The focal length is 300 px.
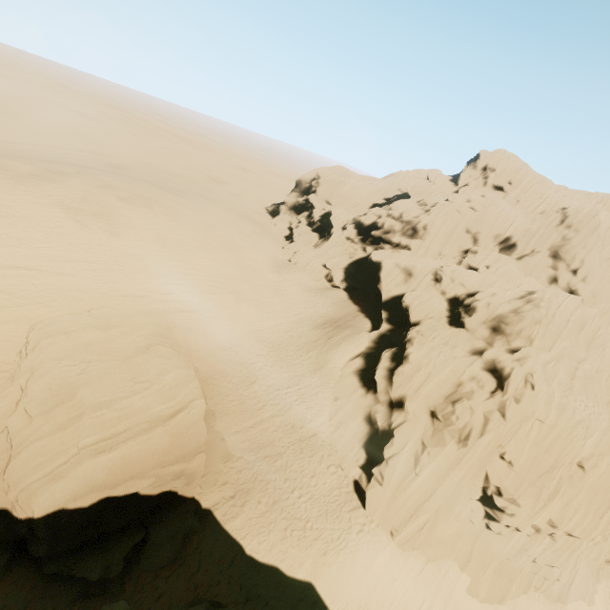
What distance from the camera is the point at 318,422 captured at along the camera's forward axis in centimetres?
2212

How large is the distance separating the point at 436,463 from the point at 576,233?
126ft

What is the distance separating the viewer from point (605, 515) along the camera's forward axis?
16.6 m

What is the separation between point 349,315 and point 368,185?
39.1 meters

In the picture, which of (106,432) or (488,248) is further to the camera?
(488,248)

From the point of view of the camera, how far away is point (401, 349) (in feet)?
87.3

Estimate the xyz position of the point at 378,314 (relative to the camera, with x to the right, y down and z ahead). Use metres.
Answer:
(8.51, 1.04, 35.16)

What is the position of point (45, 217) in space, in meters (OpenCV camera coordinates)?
(-20.49, -6.88, 24.06)

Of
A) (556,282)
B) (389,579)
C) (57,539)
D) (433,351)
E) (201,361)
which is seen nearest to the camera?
(57,539)

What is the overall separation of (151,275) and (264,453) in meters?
16.8

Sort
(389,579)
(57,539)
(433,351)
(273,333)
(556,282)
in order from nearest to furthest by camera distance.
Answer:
(57,539) → (389,579) → (433,351) → (273,333) → (556,282)

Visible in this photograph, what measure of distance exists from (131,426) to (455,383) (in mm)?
20366

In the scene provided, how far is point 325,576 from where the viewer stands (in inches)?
584

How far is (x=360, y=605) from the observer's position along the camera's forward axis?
1457 cm

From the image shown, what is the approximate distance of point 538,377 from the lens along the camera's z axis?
65.6 feet

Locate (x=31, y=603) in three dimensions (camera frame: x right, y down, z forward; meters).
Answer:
(-9.88, 10.81, 11.03)

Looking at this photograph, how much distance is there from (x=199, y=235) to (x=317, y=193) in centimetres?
3390

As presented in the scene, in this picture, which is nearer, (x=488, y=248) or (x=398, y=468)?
(x=398, y=468)

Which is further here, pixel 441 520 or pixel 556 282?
pixel 556 282

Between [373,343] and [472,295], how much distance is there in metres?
11.2

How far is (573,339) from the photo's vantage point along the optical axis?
26.1m

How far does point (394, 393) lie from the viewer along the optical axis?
22750mm

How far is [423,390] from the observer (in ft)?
72.0
